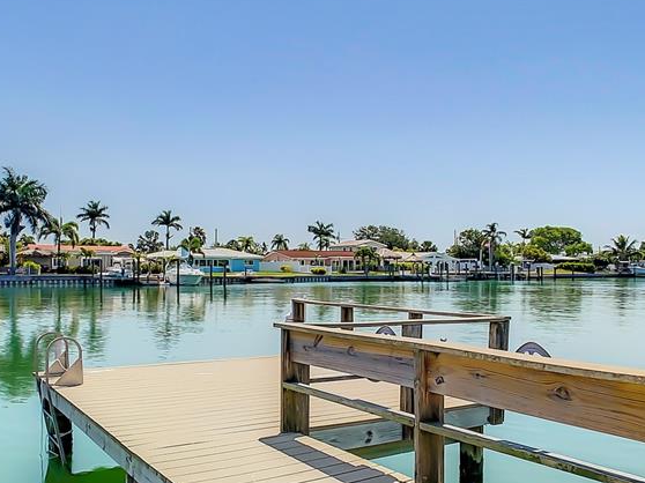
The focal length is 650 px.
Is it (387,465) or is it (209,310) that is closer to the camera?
(387,465)

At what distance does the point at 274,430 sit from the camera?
537cm

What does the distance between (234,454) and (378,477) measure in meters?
1.13

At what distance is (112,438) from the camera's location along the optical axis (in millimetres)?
5126

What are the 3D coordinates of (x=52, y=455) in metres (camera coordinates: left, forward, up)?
(3.43, 7.73, -2.73)

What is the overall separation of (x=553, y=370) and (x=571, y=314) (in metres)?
29.9

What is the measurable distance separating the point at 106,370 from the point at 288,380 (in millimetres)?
4499

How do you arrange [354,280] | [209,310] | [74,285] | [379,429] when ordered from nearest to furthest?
[379,429] < [209,310] < [74,285] < [354,280]

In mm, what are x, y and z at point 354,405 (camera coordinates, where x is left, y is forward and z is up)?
(-207, 4340, -1121)

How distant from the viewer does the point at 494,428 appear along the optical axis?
25.2 feet

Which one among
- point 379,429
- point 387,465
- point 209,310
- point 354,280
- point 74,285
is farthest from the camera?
point 354,280

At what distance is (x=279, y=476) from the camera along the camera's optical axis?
4.09 m

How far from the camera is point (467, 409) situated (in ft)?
21.3

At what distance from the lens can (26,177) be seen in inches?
2425

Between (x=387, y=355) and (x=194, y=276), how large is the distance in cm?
6184

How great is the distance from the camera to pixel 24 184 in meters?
61.0

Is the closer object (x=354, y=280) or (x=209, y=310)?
(x=209, y=310)

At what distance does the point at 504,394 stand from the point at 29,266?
68168mm

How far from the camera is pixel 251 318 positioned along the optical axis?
96.9ft

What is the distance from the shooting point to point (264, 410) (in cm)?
615

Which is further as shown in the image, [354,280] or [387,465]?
[354,280]

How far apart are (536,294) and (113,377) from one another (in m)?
46.7

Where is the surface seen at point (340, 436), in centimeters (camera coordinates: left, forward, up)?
(-14, 526, -163)
